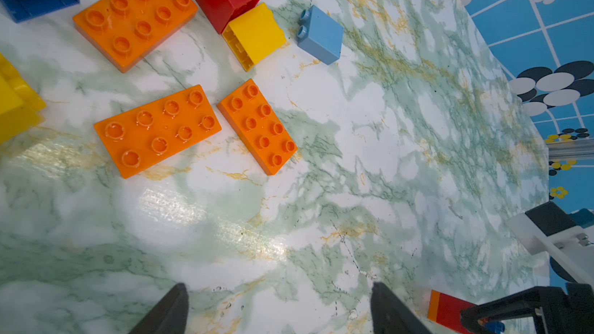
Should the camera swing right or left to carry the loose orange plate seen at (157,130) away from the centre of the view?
right
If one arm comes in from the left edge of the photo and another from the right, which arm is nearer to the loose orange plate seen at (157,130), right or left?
left
